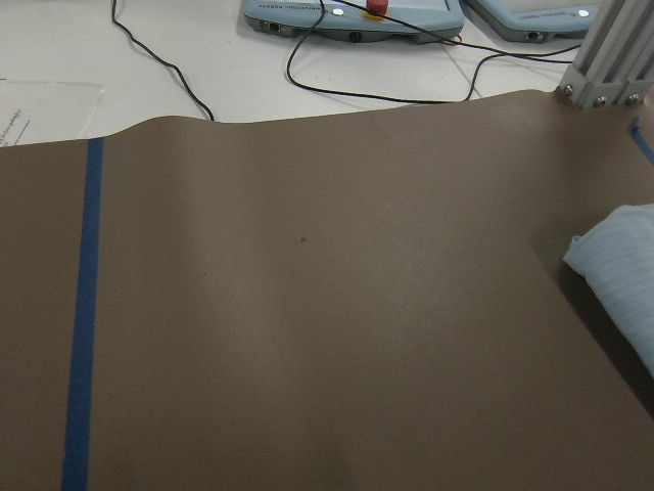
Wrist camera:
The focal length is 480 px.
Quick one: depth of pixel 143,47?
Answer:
0.600 m.
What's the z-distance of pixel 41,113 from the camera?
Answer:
0.503 m.
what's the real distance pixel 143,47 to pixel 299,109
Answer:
0.231 m.
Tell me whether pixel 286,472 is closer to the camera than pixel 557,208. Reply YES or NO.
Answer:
YES.
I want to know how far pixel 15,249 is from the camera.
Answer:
0.264 m.
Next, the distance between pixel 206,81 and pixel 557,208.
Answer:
0.422 m.
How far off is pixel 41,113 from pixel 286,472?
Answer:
0.479 m.
